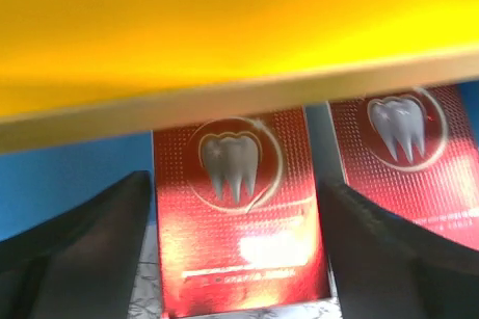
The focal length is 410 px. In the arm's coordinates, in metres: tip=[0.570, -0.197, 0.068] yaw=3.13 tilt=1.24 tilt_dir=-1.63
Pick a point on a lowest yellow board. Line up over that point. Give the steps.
Lowest yellow board: pixel (77, 4)
Going straight down, the gripper lands at: (233, 182)
Gap right in the picture ≈ -0.032 m
Gap up in the picture ≈ 0.000 m
Picture right, in the arm's axes = (cos(yaw), sin(yaw)) = (cos(3.13), sin(3.13)) = (-1.000, 0.012)
Picture up, in the arm's axes = (-sin(yaw), cos(yaw)) = (-0.012, -1.000)
Move = gap right * picture right + gap up * picture up = -0.032 * (-1.000, 0.012) + 0.000 * (-0.012, -1.000) = (0.032, 0.000) m
Goal = tip + move = (0.570, -0.197) + (0.032, 0.000) = (0.602, -0.197) m
Length of the move = sqrt(0.032^2 + 0.000^2) = 0.032 m
Lined up already (within 0.02 m)? 0.032 >= 0.02, so no
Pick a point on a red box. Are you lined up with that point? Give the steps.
Red box: pixel (241, 248)
Going straight down, the gripper lands at: (233, 182)
Gap right in the picture ≈ 0.000 m
Gap up in the picture ≈ -0.025 m
Picture right, in the arm's axes = (cos(yaw), sin(yaw)) = (cos(3.13), sin(3.13)) = (-1.000, 0.012)
Picture up, in the arm's axes = (-sin(yaw), cos(yaw)) = (-0.012, -1.000)
Move = gap right * picture right + gap up * picture up = 0.000 * (-1.000, 0.012) + (-0.025) * (-0.012, -1.000) = (0.000, 0.025) m
Goal = tip + move = (0.570, -0.197) + (0.000, 0.025) = (0.570, -0.172) m
Length of the move = sqrt(0.000^2 + 0.025^2) = 0.025 m
Lined up (within 0.02 m)? 0.025 >= 0.02, so no
